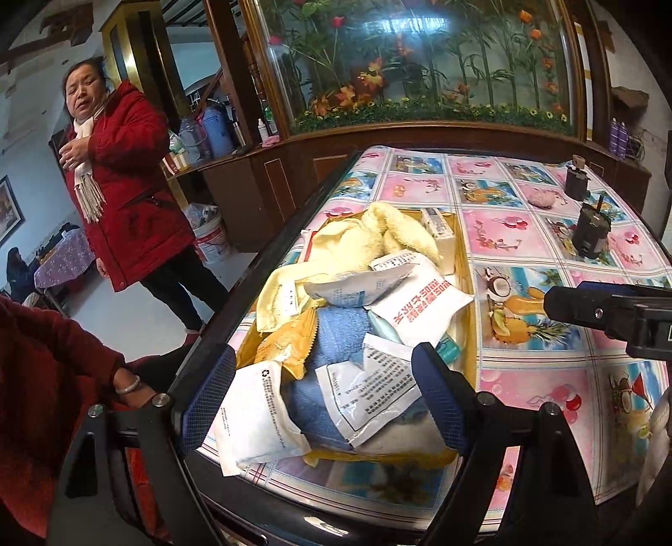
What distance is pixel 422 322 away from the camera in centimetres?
18.1

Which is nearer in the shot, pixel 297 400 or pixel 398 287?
pixel 297 400

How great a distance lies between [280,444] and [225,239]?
6.185ft

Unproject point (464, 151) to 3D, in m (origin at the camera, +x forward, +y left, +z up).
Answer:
(0.581, -0.391, 0.343)

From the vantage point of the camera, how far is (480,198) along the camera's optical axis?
1.270 ft

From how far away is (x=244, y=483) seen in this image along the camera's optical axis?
0.487 feet

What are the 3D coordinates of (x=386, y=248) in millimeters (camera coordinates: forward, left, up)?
(278, -70, 30)

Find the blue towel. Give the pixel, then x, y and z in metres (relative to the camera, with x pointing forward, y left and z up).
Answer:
(336, 332), at (0.196, -0.010, -0.044)

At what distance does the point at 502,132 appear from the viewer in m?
0.92

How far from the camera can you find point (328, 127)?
4.167 ft

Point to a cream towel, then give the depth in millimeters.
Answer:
(370, 239), 239 millimeters

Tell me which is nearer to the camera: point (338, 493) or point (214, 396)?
point (214, 396)

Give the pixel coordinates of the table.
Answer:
(525, 234)

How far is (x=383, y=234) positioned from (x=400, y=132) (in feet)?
3.78

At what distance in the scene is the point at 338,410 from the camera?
152 mm

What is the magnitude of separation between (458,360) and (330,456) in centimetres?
12.5

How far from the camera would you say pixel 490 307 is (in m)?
0.23

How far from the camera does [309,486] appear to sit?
0.472 ft

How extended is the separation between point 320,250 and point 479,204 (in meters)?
0.31

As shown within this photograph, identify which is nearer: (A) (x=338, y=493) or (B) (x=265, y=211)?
(A) (x=338, y=493)
